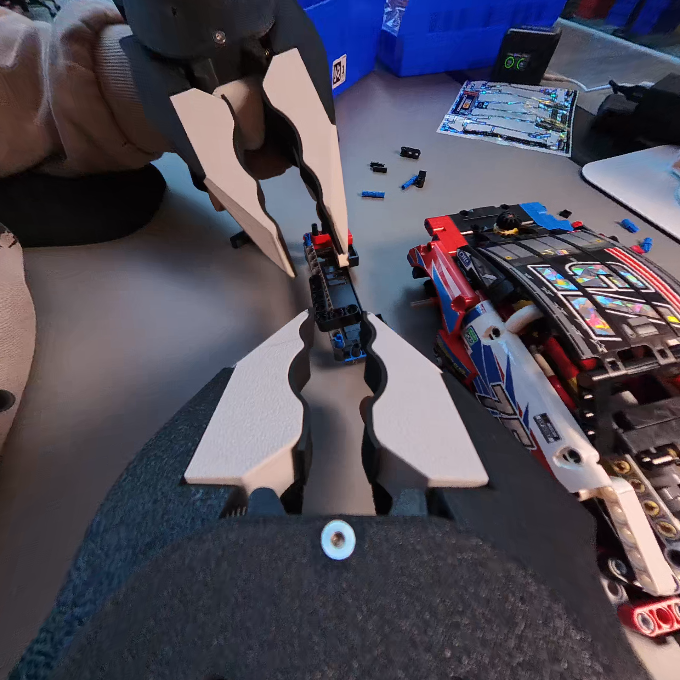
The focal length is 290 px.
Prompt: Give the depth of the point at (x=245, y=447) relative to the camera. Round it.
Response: About 7 cm.

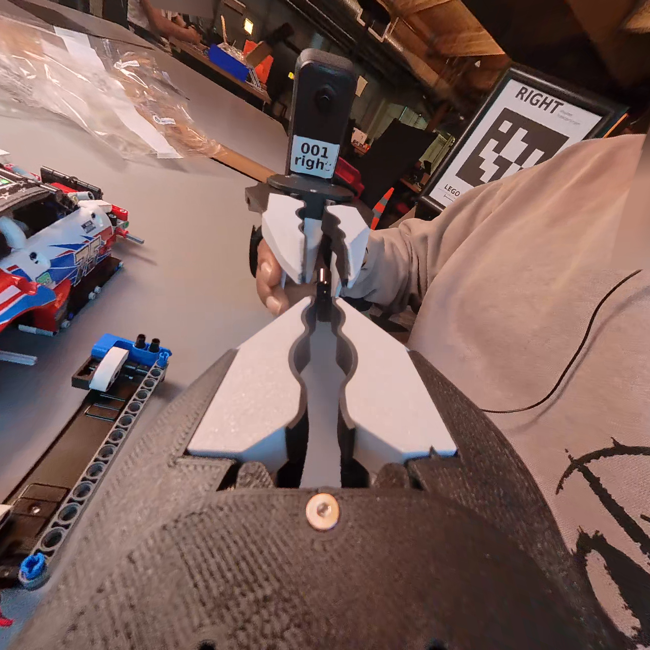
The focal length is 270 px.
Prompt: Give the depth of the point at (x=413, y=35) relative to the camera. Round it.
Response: About 465 cm.

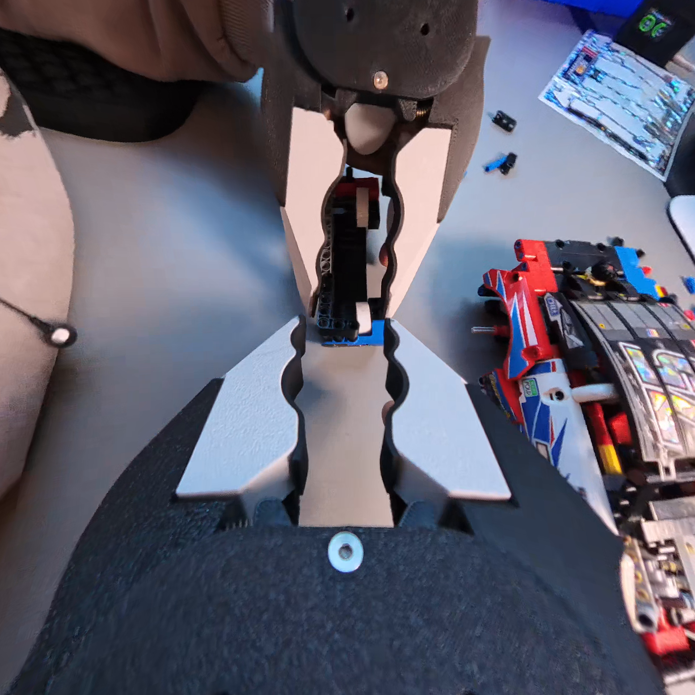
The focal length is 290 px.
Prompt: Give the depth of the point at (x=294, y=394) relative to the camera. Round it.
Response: About 11 cm.

